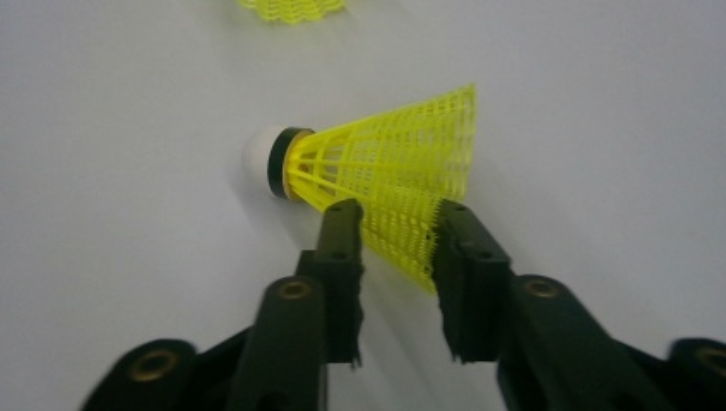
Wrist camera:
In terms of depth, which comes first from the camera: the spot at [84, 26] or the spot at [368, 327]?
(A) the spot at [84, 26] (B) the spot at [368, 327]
B
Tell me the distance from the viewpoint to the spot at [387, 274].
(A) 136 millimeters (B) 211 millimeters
A
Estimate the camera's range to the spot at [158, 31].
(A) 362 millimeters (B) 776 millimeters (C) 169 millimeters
C
